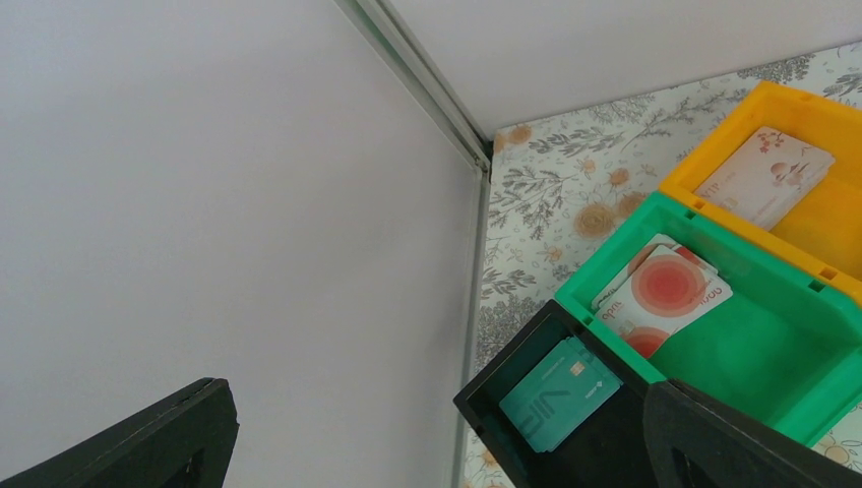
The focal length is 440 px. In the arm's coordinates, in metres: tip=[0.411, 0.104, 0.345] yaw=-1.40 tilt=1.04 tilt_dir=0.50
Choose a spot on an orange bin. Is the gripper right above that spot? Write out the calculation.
Orange bin: pixel (815, 238)
Spot straight below the gripper: (648, 463)
Offset right in the picture ≈ 0.161 m
Offset up in the picture ≈ 0.157 m
Picture right, in the arm's axes = (cos(yaw), sin(yaw)) = (cos(-1.40), sin(-1.40)) = (0.170, -0.985)
Picture up, in the arm's axes = (-sin(yaw), cos(yaw)) = (0.985, 0.170)
Move = offset right × picture right + offset up × picture up = 0.161 × (0.170, -0.985) + 0.157 × (0.985, 0.170) = (0.182, -0.132) m
Target = tip + move = (0.411, 0.104) + (0.182, -0.132) = (0.593, -0.028) m
Distance to move = √(0.182² + (-0.132)²) = 0.225 m
Lined up (within 0.02 m)? 0.225 ≥ 0.02, so no
